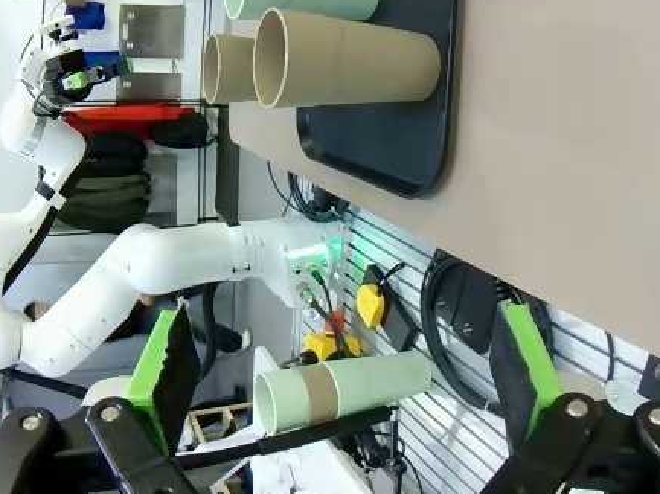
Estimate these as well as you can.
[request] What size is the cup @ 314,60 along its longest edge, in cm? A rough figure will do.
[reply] About 17 cm.
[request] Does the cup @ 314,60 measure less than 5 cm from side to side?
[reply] No.
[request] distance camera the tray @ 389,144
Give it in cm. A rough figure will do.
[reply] About 59 cm.
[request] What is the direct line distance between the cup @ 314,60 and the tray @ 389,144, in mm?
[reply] About 181 mm.
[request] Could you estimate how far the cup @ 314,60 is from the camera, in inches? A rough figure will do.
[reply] About 17 in.
